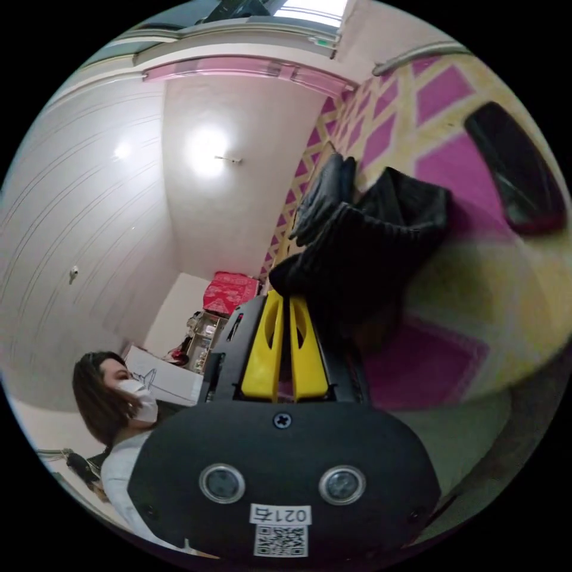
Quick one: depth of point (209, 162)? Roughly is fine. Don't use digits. five feet
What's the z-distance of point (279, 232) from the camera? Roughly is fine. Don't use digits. eight feet
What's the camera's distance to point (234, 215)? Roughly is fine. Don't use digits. eight feet
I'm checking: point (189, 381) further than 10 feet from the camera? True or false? false
